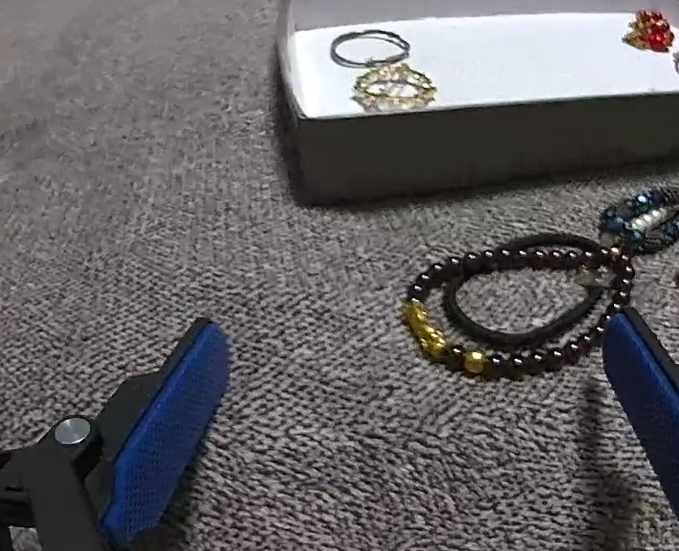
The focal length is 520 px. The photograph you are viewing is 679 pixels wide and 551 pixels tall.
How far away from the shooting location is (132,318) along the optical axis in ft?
0.464

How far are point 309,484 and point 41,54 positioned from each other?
33.9 centimetres

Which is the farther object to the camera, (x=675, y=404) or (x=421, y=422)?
(x=421, y=422)

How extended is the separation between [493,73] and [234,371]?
0.212 m

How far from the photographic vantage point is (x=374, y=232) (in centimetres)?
16.9

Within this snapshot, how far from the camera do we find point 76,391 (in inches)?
4.80

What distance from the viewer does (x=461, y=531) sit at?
0.347 ft

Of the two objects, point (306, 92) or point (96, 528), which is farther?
point (306, 92)

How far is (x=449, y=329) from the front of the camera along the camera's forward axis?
0.140m

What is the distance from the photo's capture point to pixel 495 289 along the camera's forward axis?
0.150 metres

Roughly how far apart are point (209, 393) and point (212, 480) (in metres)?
0.021

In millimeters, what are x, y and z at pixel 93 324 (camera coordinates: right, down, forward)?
(-71, 16, 138)

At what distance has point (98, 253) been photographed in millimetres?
162

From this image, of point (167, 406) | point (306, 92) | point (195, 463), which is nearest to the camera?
point (167, 406)

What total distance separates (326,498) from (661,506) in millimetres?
81

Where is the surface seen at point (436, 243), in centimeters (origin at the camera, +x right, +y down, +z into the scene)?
(3.1, -1.0, 16.5)

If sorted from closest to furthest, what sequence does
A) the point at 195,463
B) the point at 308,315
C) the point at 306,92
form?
the point at 195,463 < the point at 308,315 < the point at 306,92

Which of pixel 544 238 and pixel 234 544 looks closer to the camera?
pixel 234 544

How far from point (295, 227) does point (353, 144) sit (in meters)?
0.033

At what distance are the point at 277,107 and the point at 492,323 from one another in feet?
0.497

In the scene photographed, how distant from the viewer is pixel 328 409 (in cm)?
12.3

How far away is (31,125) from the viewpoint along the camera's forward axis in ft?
0.784

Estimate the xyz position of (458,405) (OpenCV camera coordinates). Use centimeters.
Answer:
(2.8, 3.2, 12.2)
